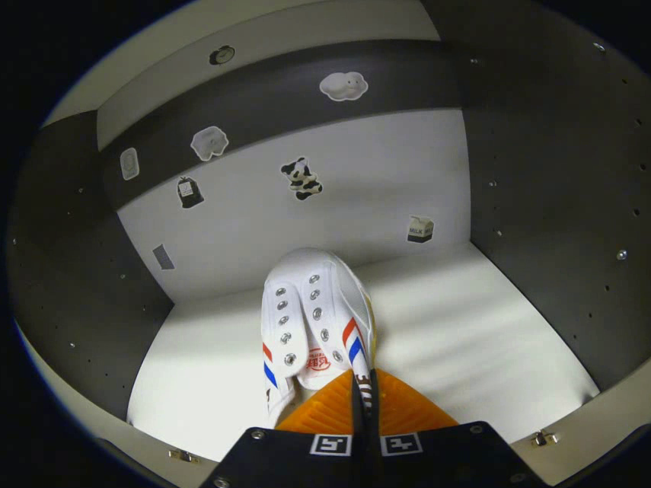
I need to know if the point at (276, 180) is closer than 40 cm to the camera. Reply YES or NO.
YES
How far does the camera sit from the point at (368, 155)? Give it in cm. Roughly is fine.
25 cm
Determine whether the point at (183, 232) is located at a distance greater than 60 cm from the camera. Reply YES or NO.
NO
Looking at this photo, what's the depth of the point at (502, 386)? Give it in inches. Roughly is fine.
5 in
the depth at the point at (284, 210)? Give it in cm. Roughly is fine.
29 cm
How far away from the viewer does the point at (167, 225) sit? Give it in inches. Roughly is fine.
12 in
